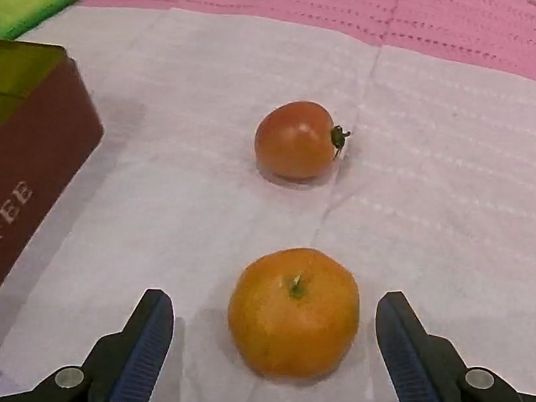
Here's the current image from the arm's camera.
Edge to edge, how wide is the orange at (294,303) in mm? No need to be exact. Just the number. 38
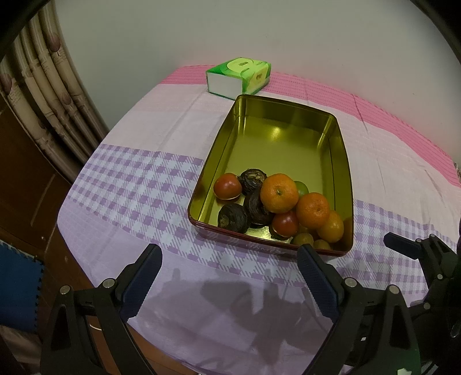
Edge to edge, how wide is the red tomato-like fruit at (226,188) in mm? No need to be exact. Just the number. 33
